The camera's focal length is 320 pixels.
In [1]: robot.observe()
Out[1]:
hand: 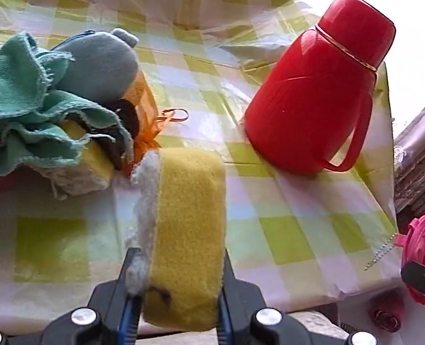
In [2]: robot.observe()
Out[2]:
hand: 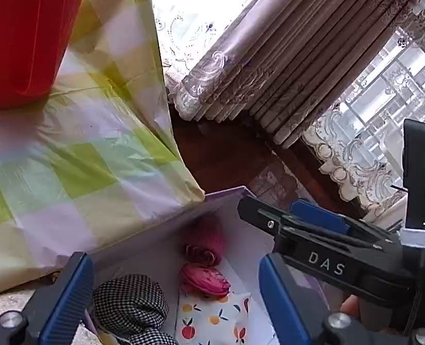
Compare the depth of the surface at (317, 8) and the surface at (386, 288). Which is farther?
The surface at (317, 8)

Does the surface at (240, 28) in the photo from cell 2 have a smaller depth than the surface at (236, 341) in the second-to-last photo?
Nope

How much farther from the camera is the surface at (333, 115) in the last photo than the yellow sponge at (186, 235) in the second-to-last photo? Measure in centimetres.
185.3 cm

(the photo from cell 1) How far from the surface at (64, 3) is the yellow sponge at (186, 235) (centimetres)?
About 53.9 cm

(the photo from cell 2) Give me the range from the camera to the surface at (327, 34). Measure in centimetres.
About 158.5 cm

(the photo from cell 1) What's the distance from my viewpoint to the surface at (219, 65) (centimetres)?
About 54.3 cm

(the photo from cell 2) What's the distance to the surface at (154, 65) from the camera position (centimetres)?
About 37.3 cm

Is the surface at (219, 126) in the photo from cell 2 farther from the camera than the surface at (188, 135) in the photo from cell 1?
Yep

